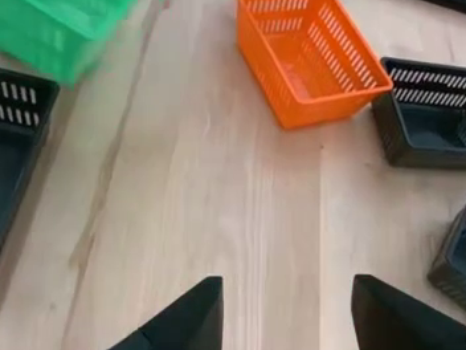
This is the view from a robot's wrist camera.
L/R of the green basket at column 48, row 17 w.r.t. gripper ... Left.
end effector to the green basket axial ... 237 millimetres.
